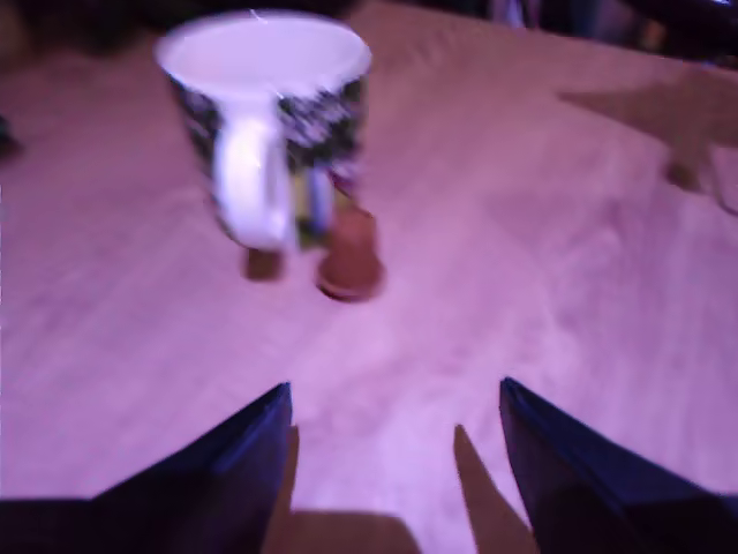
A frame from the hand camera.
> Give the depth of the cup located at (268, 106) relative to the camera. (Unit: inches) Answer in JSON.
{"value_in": 7.5}
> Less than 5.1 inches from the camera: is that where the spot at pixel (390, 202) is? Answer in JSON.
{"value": false}
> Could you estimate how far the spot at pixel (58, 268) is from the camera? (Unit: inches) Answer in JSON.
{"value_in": 8.9}
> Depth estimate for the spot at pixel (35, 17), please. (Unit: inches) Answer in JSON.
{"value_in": 17.1}
